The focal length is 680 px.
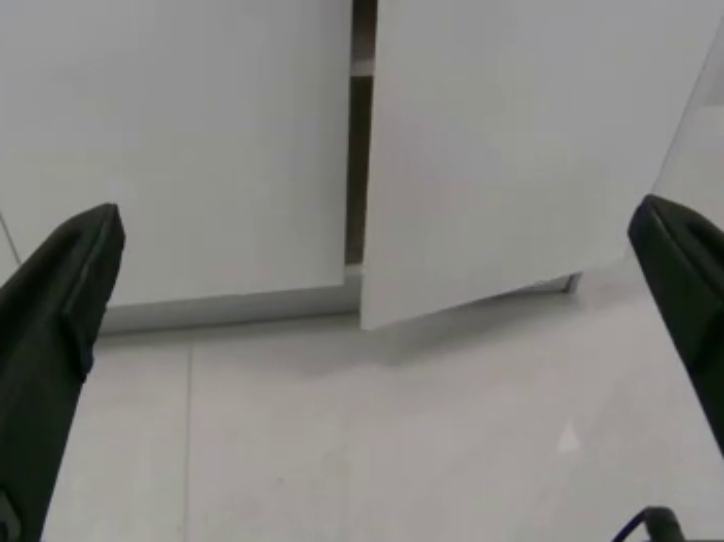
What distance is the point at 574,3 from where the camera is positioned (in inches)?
25.93

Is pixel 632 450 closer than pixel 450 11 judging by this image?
No

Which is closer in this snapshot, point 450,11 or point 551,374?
point 450,11

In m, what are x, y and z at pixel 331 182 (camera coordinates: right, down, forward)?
(-0.035, -0.097, 0.745)

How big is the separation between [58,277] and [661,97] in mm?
762

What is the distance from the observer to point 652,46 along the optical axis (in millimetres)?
703

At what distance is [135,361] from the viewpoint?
2.800 feet

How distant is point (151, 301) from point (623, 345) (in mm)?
614

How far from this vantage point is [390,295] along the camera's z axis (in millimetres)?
877

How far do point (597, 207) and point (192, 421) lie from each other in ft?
1.812

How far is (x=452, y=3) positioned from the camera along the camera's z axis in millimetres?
637

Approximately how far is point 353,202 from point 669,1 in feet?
1.257

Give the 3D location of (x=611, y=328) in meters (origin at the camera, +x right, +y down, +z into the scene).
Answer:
(0.337, 0.079, 0.932)

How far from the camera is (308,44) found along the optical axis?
637 mm

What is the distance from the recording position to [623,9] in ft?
2.200

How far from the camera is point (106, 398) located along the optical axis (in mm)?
818

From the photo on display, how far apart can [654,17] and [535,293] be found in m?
0.402

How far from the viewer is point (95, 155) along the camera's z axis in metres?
0.678

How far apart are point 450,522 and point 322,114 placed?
17.99 inches

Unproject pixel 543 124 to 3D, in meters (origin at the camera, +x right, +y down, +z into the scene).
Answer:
(0.196, -0.159, 0.743)
